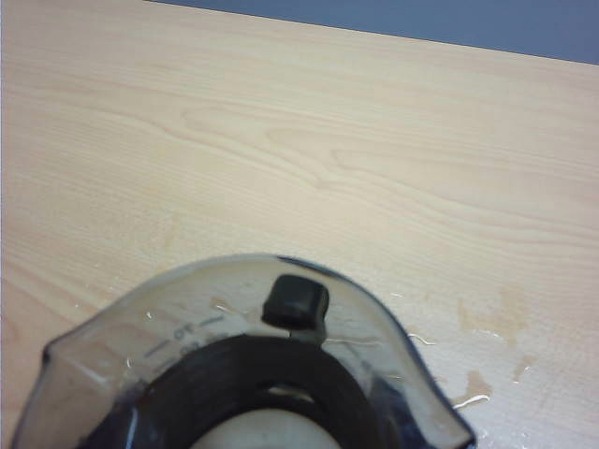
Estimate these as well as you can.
the spot at (168, 58) vs the spot at (173, 203) closest: the spot at (173, 203)
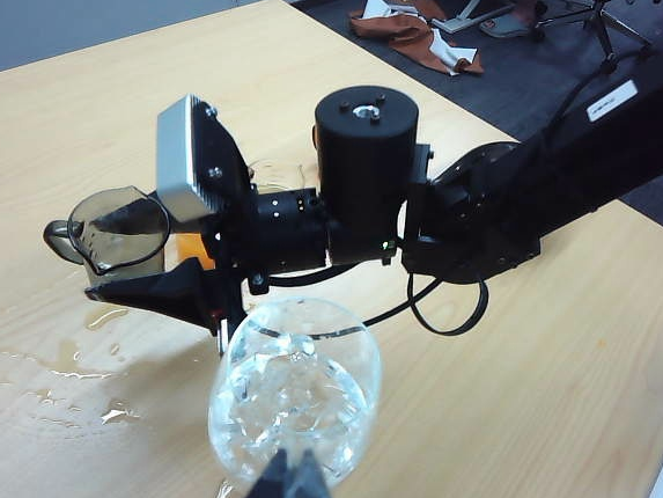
the spot at (29, 368) vs the spot at (494, 358) closest: the spot at (29, 368)
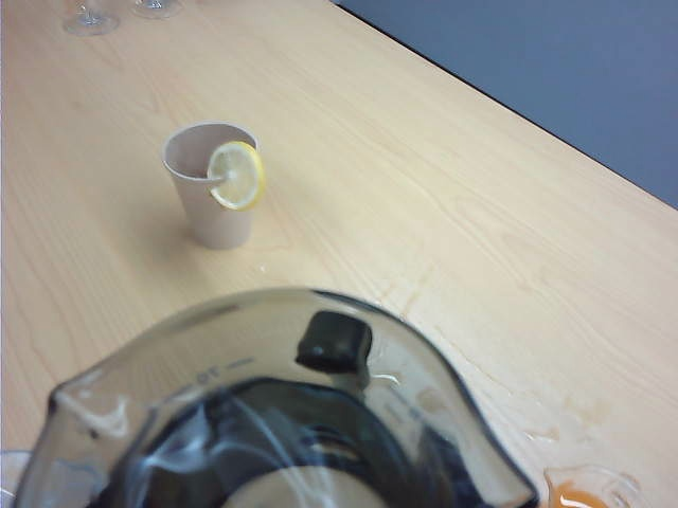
the spot at (249, 201) vs the spot at (35, 225) closest: the spot at (249, 201)
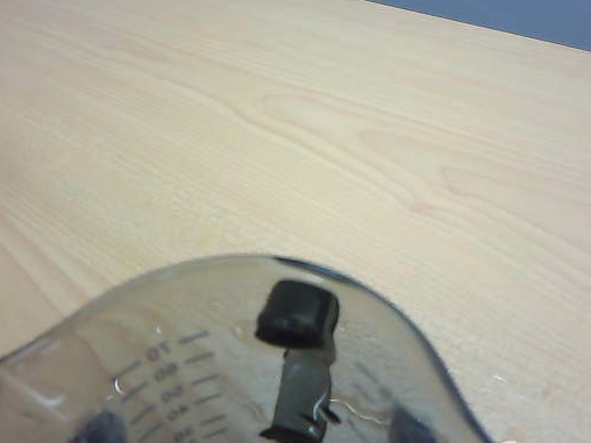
the spot at (550, 373) vs the spot at (387, 177) closest: the spot at (550, 373)
